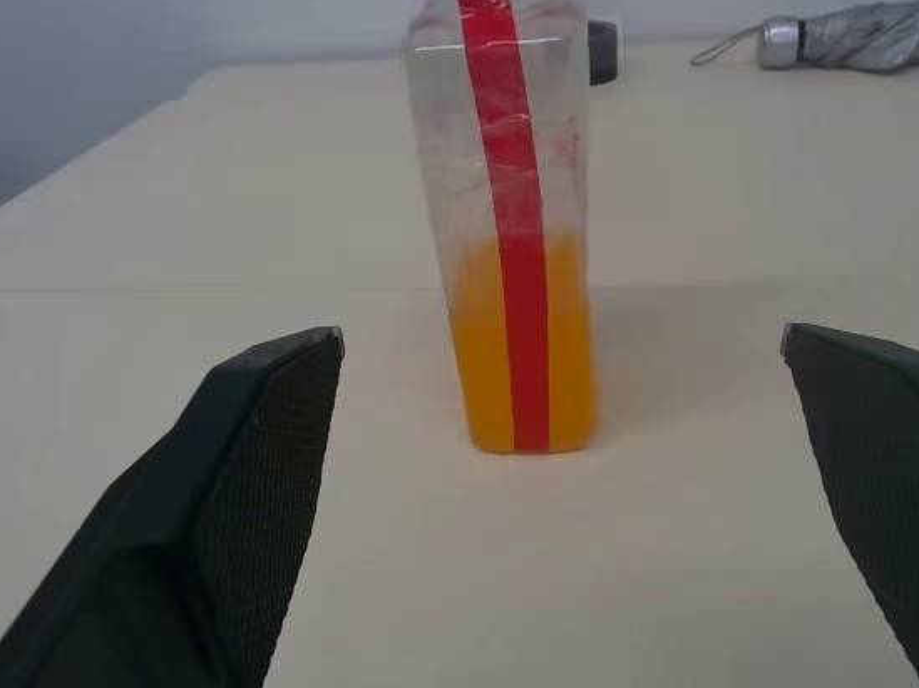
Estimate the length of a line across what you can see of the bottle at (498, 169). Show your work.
Actual size ≈ 4.1 cm
Opposite edges: (422, 171), (586, 167)
Size in the image = sqrt((586 - 422)^2 + (171 - 167)^2) = 164 px
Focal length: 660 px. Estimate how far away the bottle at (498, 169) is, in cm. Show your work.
Depth = focal length * actual size / size in the image = 660 * 4.1 / 164 = 16.5 cm
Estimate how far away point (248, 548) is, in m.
0.066
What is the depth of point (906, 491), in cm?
7.3
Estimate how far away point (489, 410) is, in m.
0.202
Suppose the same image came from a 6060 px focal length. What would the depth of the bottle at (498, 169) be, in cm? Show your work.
Depth = focal length * actual size / size in the image = 6060 * 4.1 / 164 = 151.5 cm
